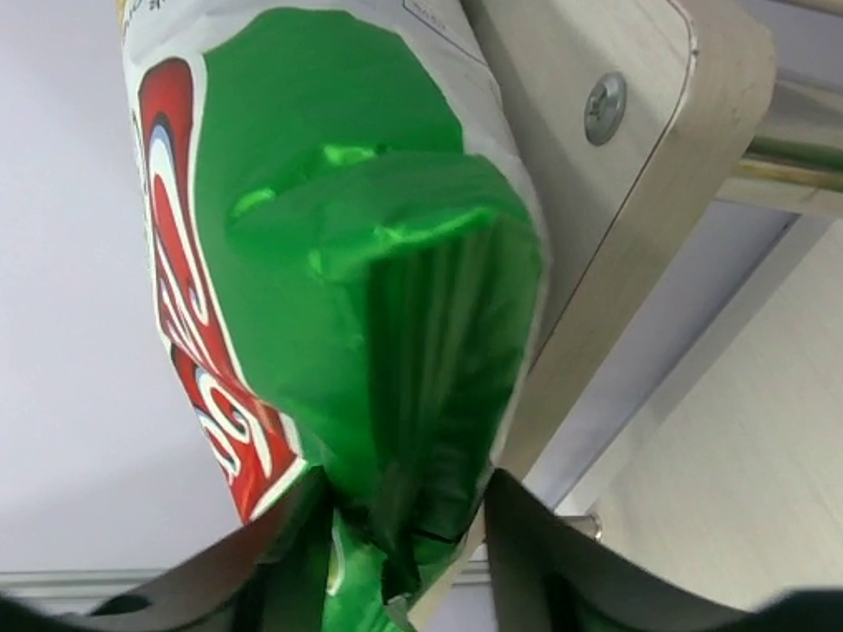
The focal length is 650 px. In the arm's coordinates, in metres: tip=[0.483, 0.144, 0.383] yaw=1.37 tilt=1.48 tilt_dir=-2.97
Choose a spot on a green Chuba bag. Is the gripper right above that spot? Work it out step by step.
Green Chuba bag: pixel (359, 277)
Going straight down, the gripper lands: right of the picture
Error right in the picture ≈ 0.072 m (measured in the arm's xy plane; from this camera angle, the point appears left of the landing spot)
Error up in the picture ≈ 0.013 m
Picture right, in the arm's axes = (cos(yaw), sin(yaw)) = (cos(1.37), sin(1.37)) = (0.199, 0.980)
Picture up, in the arm's axes = (-sin(yaw), cos(yaw)) = (-0.980, 0.199)
Move = error right × picture right + error up × picture up = 0.072 × (0.199, 0.980) + 0.013 × (-0.980, 0.199) = (0.002, 0.073) m
Goal = tip + move = (0.483, 0.144) + (0.002, 0.073) = (0.485, 0.217) m
Distance to move = √(0.002² + 0.073²) = 0.073 m
Lined up (within 0.02 m)? 0.073 ≥ 0.02, so no
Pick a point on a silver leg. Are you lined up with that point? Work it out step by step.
Silver leg: pixel (838, 170)
Going straight down, the gripper lands: right of the picture
Error right in the picture ≈ 0.069 m (measured in the arm's xy plane; from this camera angle, the point appears left of the landing spot)
Error up in the picture ≈ 0.048 m
Picture right, in the arm's axes = (cos(yaw), sin(yaw)) = (cos(1.37), sin(1.37)) = (0.199, 0.980)
Picture up, in the arm's axes = (-sin(yaw), cos(yaw)) = (-0.980, 0.199)
Move = error right × picture right + error up × picture up = 0.069 × (0.199, 0.980) + 0.048 × (-0.980, 0.199) = (-0.033, 0.077) m
Goal = tip + move = (0.483, 0.144) + (-0.033, 0.077) = (0.450, 0.221) m
Distance to move = √((-0.033)² + 0.077²) = 0.084 m
Lined up (within 0.02 m)? 0.084 ≥ 0.02, so no
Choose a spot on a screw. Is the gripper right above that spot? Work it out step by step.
Screw: pixel (604, 106)
Going straight down, the gripper lands: right of the picture
Error right in the picture ≈ 0.065 m (measured in the arm's xy plane; from this camera angle, the point appears left of the landing spot)
Error up in the picture ≈ 0.054 m
Picture right, in the arm's axes = (cos(yaw), sin(yaw)) = (cos(1.37), sin(1.37)) = (0.199, 0.980)
Picture up, in the arm's axes = (-sin(yaw), cos(yaw)) = (-0.980, 0.199)
Move = error right × picture right + error up × picture up = 0.065 × (0.199, 0.980) + 0.054 × (-0.980, 0.199) = (-0.040, 0.074) m
Goal = tip + move = (0.483, 0.144) + (-0.040, 0.074) = (0.443, 0.218) m
Distance to move = √((-0.040)² + 0.074²) = 0.084 m
Lined up (within 0.02 m)? 0.084 ≥ 0.02, so no
